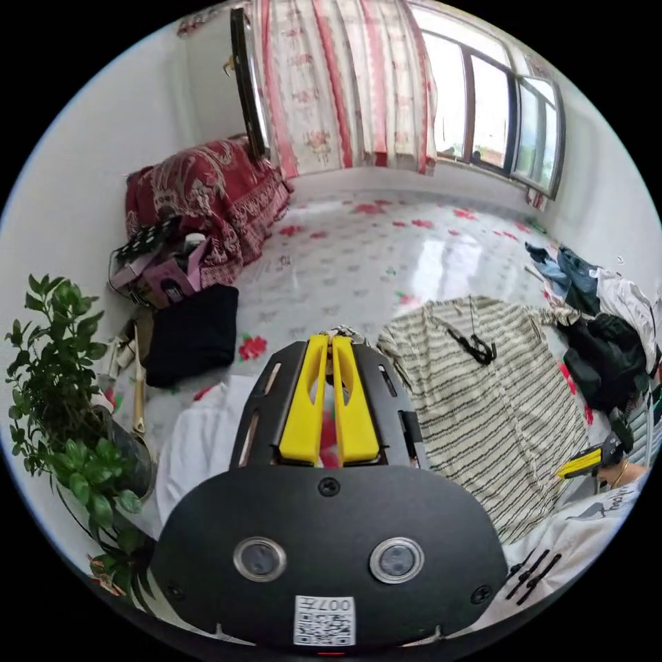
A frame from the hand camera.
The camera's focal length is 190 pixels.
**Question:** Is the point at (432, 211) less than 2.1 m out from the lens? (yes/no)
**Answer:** yes

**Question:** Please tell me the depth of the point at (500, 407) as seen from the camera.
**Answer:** Estimated at 0.34 m.

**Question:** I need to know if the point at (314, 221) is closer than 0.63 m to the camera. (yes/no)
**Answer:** no

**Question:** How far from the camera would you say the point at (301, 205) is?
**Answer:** Estimated at 1.27 m.

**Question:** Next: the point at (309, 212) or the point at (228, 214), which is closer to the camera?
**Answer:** The closer one is the point at (228, 214).

